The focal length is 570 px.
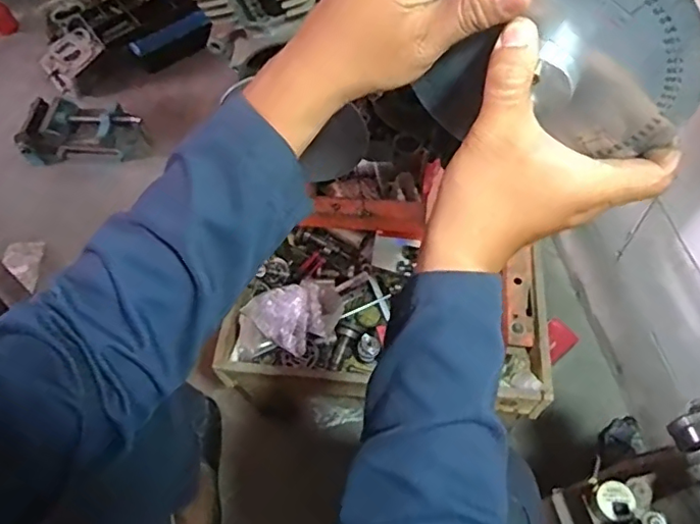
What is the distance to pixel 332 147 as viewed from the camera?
0.57 metres

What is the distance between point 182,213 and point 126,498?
0.59 m

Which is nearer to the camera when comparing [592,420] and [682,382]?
[682,382]

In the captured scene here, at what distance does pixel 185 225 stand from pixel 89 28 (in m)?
1.83

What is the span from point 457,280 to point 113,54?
1745 mm

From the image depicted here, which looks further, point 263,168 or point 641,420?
point 641,420

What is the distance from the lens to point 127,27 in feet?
5.77

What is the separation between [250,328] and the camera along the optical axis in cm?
96.5

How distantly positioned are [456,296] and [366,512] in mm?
140

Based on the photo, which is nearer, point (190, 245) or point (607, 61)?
point (607, 61)

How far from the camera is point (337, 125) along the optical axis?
560mm

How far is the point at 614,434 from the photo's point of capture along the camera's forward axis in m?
1.12

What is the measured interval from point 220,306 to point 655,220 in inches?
31.49

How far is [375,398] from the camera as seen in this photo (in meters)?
0.37

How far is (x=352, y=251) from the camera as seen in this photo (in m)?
1.05

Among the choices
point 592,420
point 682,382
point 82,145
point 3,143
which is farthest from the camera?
point 3,143

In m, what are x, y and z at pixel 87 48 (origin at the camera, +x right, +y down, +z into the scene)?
(-0.817, -0.665, 1.778)

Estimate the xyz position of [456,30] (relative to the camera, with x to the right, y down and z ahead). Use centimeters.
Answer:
(5.6, -12.1, 29.9)

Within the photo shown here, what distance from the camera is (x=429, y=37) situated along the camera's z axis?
30.4 centimetres

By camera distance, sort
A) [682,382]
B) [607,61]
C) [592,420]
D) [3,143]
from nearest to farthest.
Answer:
1. [607,61]
2. [682,382]
3. [592,420]
4. [3,143]

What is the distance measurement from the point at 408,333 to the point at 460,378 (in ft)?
0.13

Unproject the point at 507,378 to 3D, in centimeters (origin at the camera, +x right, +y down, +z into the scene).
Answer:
(25.6, 19.0, 92.8)

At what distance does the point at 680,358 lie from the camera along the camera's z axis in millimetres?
934
